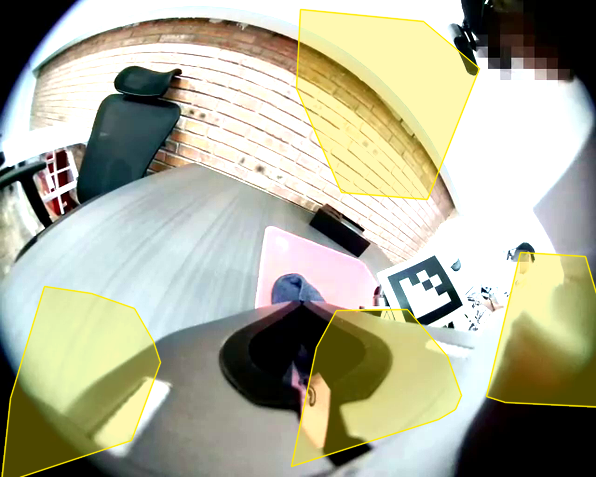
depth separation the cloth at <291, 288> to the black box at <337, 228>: 0.353m
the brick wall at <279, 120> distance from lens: 0.494m
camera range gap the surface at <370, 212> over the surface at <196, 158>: 0.289m
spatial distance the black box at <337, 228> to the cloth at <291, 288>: 0.401m
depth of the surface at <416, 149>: 0.610m
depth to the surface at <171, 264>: 0.167m
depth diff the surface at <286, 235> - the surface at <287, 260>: 0.090m
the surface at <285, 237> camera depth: 0.399m
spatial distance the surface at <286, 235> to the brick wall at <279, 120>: 0.493m
